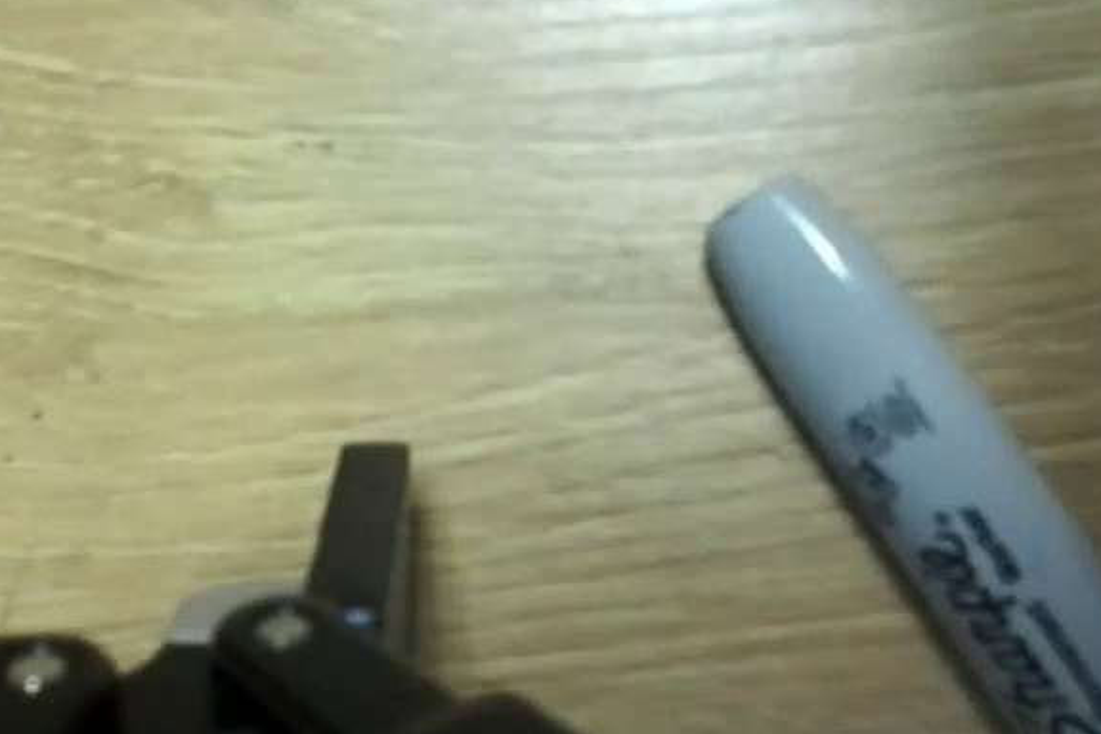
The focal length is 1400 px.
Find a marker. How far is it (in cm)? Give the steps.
Position in the image: (979, 520)
Edges: (905, 592), (1049, 487)
Size in the image = sqrt((1049 - 905)^2 + (592 - 487)^2) = 178 px
Real size ≈ 1.9 cm
Depth = focal length * real size / size in the image = 1400 * 1.9 / 178 = 14.9 cm
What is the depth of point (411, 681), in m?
0.111
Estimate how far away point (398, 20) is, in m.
0.170
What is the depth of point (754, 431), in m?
0.168
